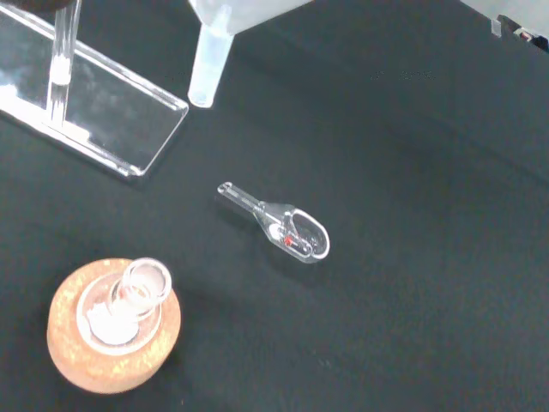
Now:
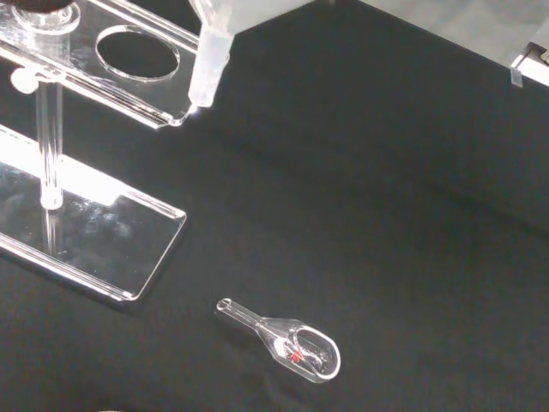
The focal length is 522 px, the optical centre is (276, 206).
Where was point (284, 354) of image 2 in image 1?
[278, 238]
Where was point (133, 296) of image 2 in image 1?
[140, 171]
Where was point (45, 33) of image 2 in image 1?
out of view
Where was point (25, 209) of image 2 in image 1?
[34, 81]
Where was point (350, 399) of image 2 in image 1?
[335, 281]
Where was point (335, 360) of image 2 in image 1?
[325, 244]
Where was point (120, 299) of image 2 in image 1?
[127, 173]
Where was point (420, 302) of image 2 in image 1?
[402, 209]
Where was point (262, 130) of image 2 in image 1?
[261, 41]
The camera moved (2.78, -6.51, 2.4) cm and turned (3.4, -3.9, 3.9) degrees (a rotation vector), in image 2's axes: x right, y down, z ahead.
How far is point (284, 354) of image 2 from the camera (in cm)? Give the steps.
Same point in image 1: (278, 238)
Lens distortion: small
Corrected for the turn = (278, 238) rotated by (-3.4, 3.9, -3.9) degrees = (317, 268)
Parallax in y = 268 - 354 = -86 px
Pixels from centre = 268 - 206 = 62 px
Depth = (focal length · move down - pixels from centre · move ahead) / parallax = (522 · (-6.51) - 62 · 2.4) / (-86) = (-3398.22 - 148.8) / (-86) = -3547.02 / (-86) = 41.2 cm
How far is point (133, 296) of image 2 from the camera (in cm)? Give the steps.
Same point in image 1: (140, 171)
Lens distortion: small
Corrected for the turn = (140, 171) rotated by (-3.4, 3.9, -3.9) degrees = (177, 210)
Parallax in y = 210 - 296 = -86 px
Pixels from centre = 210 - 206 = 4 px
Depth = (focal length · move down - pixels from centre · move ahead) / parallax = (522 · (-6.51) - 4 · 2.4) / (-86) = (-3398.22 - 9.6) / (-86) = -3407.82 / (-86) = 39.6 cm
